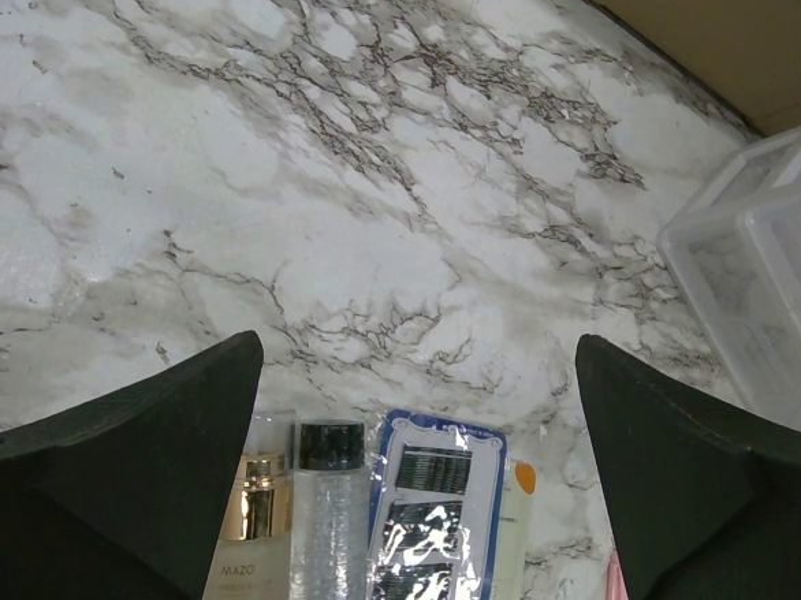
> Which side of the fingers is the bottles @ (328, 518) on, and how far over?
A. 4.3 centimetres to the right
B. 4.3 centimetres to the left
B.
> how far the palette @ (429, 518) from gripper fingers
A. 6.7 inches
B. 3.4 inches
A.
